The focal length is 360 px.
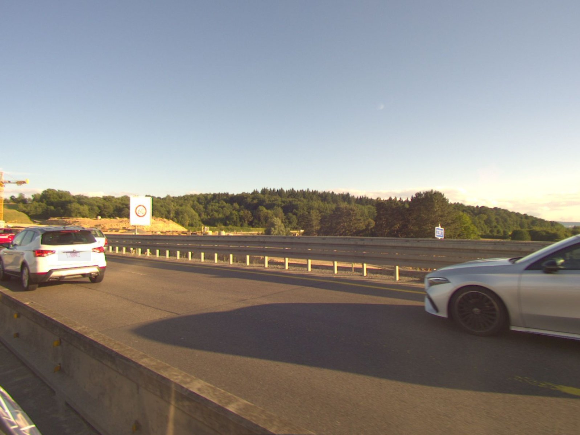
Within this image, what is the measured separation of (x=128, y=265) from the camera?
26.6ft

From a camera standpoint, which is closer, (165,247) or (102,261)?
(102,261)

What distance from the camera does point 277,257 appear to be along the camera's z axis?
12.4 meters

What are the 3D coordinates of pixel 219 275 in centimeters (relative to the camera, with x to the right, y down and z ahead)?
(-229, 181, 1163)

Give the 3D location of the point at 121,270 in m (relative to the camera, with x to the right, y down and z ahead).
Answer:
(-3.71, 1.15, 7.94)

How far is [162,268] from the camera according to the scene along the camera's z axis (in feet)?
46.3

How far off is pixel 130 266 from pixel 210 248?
6616 millimetres

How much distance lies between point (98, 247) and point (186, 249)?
8585 mm

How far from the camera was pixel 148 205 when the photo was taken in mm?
21219

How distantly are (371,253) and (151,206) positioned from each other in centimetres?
1530

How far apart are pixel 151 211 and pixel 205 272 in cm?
1090

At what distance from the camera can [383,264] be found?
32.6 feet

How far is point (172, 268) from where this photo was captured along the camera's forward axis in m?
13.9

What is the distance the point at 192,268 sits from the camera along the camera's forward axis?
540 inches

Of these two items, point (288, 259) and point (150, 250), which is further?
point (150, 250)

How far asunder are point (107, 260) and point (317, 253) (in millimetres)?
5896

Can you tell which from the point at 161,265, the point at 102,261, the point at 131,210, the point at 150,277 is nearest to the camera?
the point at 102,261

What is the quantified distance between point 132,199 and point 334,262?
14730mm

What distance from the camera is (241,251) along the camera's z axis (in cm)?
1365

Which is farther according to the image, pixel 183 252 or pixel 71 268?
pixel 183 252

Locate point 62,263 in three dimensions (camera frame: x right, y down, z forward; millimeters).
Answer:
(-4623, 908, 7280)

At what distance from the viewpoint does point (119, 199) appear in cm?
2041

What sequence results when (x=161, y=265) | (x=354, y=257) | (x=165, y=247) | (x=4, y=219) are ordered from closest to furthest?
(x=354, y=257) → (x=161, y=265) → (x=165, y=247) → (x=4, y=219)
